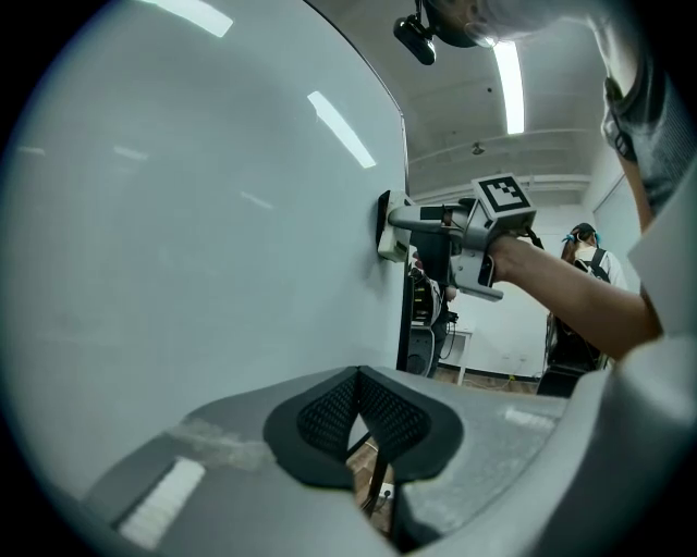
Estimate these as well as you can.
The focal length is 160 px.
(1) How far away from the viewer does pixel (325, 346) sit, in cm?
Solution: The camera is 16.3 centimetres from pixel (325, 346).
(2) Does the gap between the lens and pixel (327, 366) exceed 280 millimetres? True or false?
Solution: false
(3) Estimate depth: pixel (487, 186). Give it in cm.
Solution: 14.6 centimetres.
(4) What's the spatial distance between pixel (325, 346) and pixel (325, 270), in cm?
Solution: roughly 8.0 centimetres
